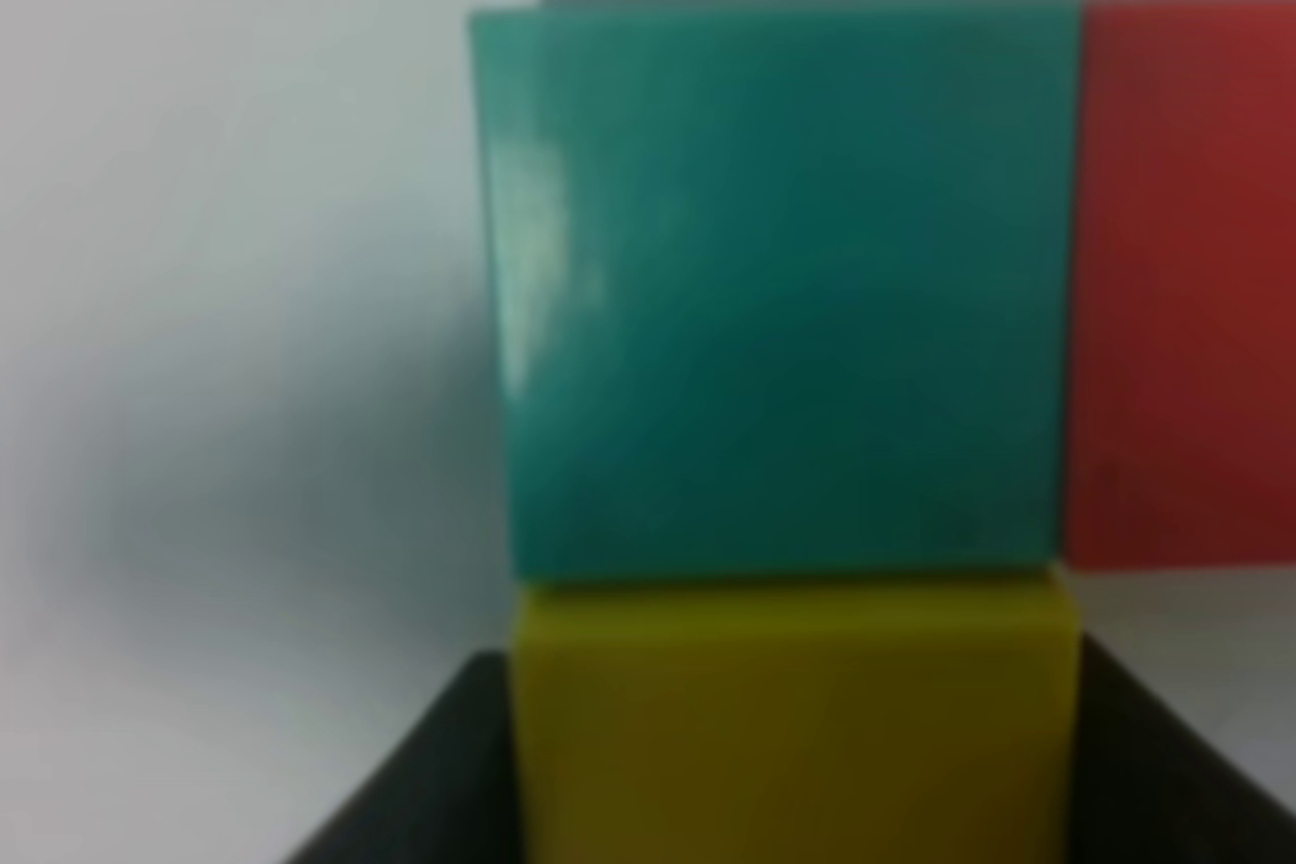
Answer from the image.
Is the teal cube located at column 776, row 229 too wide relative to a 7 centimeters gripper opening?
No.

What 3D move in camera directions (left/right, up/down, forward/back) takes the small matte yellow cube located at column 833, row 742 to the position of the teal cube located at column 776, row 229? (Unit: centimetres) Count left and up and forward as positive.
+0.4, +3.8, -0.6

